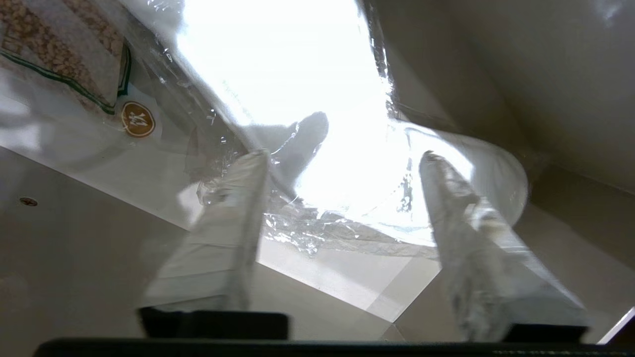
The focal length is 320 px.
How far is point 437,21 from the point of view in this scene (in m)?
0.26

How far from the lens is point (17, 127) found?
0.19 metres

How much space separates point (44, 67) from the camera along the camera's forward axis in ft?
0.52

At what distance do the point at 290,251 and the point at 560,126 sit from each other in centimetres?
26.8

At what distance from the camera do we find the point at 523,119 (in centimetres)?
31.7

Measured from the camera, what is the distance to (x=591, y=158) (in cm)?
29.3

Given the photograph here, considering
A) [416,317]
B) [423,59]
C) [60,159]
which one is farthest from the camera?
[416,317]

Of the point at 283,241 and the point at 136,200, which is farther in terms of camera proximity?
the point at 283,241

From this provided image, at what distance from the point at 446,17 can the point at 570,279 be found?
265 mm

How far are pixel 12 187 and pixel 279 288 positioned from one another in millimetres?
210

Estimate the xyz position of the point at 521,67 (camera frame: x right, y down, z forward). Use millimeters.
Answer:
(162, -91, 257)

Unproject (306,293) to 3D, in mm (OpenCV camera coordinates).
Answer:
(-14, 113, 321)

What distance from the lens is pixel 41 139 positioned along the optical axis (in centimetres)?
19.7

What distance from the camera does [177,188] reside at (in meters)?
0.24

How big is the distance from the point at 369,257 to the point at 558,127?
214 mm

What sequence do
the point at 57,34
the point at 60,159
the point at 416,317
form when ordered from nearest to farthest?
1. the point at 57,34
2. the point at 60,159
3. the point at 416,317

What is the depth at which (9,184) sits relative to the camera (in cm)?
20.0

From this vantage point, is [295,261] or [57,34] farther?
[295,261]

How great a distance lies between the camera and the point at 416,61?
0.27 meters

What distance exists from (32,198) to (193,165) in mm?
102

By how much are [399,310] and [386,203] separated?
187mm

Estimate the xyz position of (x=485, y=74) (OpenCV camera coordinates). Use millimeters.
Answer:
(151, -97, 292)

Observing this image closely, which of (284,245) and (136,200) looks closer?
(136,200)
